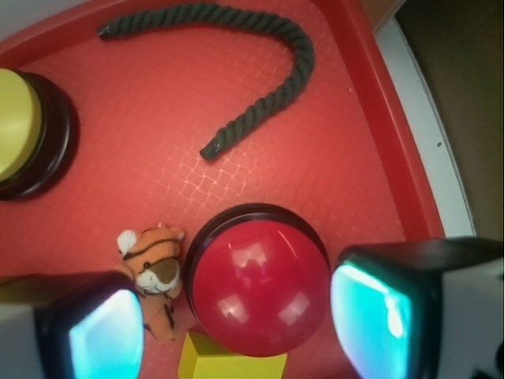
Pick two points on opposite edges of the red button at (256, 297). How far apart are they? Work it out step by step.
True size ≈ 7.9 cm
Edges: (256, 203), (256, 356)
Apparent size = 356 - 203 = 153 px
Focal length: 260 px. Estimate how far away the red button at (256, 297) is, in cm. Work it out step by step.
Distance from the camera = focal length × true size / apparent size = 260 × 7.9 / 153 = 13.4 cm
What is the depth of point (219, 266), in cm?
12.6
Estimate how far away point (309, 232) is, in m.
0.140
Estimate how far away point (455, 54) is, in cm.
15.3
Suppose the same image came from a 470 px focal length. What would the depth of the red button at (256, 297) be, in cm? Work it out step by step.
Distance from the camera = focal length × true size / apparent size = 470 × 7.9 / 153 = 24.3 cm
